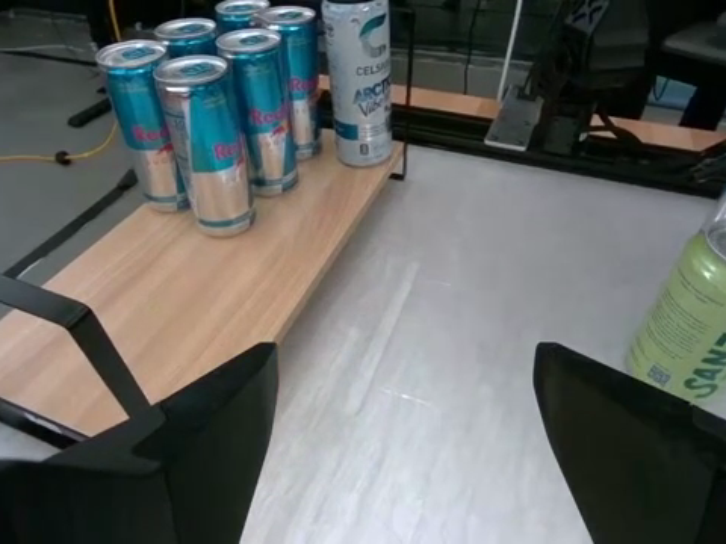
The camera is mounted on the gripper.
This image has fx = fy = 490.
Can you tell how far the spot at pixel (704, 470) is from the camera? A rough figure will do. 59 mm
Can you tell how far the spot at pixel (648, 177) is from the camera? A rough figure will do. 535 mm
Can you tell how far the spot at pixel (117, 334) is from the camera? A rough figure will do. 328 mm
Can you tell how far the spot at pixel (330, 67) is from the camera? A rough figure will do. 443 mm
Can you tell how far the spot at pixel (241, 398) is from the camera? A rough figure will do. 81 mm
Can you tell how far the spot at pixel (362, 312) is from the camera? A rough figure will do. 409 mm
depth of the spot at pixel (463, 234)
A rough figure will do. 484 mm
